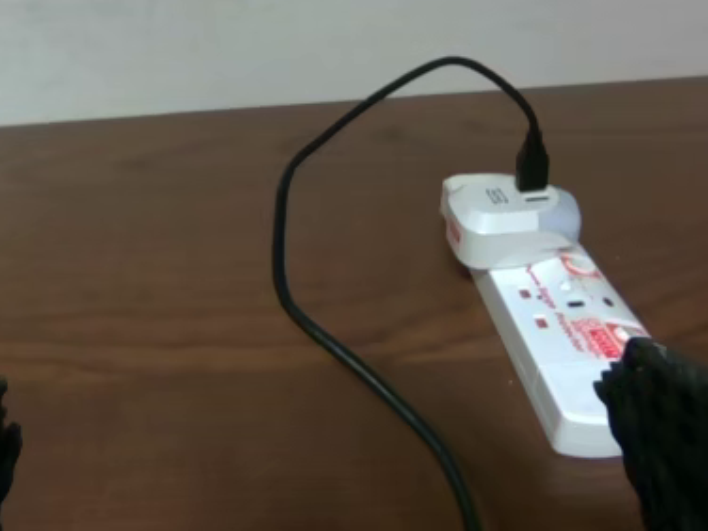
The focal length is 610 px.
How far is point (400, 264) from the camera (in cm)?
38.6
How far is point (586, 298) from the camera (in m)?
0.313
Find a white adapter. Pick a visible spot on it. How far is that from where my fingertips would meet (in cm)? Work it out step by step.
Where the fingertips would meet: pixel (282, 412), depth ~ 9.5 cm
White adapter: pixel (563, 321), depth ~ 30.1 cm
Ahead = object depth - fingertip depth = 30.1 - 9.5 = 20.6 cm
Right of the fingertips ~ 13.9 cm
Down from the fingertips ~ 3.1 cm
Distance = sqrt(ahead**2 + right**2 + down**2) = sqrt(20.6**2 + 13.9**2 + 3.1**2) = 25.0 cm
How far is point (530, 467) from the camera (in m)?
0.261
